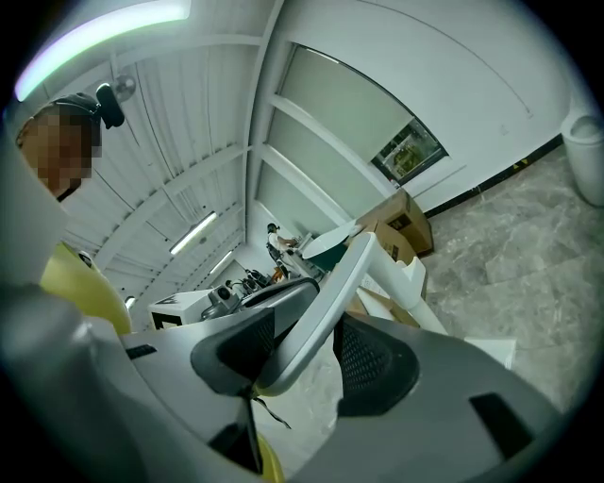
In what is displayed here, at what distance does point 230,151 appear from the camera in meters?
2.018

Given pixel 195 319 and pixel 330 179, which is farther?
pixel 330 179

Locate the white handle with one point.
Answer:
[325, 292]

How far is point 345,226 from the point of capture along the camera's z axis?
214.0cm

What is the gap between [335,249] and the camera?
190.4 centimetres

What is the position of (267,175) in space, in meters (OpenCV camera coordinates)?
(-0.736, -1.366, 2.800)

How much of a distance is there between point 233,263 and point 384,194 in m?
5.668

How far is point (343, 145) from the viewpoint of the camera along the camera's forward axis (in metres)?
1.469

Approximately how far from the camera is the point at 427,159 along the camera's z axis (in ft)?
3.904

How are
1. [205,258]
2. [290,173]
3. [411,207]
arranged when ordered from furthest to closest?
[205,258] > [290,173] > [411,207]

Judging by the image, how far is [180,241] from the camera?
2.160 meters

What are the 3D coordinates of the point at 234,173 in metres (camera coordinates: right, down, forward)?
(-1.446, -1.445, 2.704)

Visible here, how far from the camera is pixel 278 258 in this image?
292.2 centimetres

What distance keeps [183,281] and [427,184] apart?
631.9cm

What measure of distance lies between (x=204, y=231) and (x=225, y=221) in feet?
2.238

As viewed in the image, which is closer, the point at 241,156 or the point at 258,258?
the point at 241,156

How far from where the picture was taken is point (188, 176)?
5.400 ft

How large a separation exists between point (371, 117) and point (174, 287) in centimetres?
597.1
